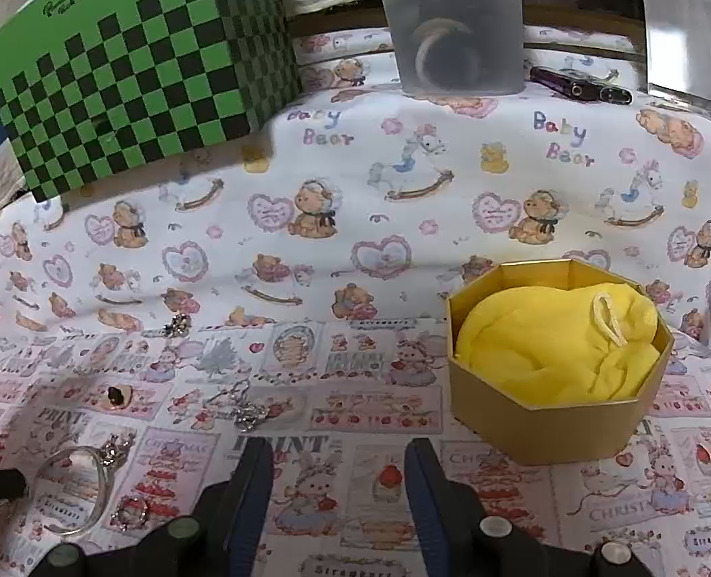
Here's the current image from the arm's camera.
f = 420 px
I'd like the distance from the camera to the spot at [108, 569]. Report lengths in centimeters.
5.6 cm.
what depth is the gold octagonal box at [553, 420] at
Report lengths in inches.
5.9 in.
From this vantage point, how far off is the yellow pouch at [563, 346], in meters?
0.210 m.
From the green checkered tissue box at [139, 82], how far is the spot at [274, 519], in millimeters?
227 mm.
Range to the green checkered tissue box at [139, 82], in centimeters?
17.6 cm.
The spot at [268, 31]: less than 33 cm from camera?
Yes.
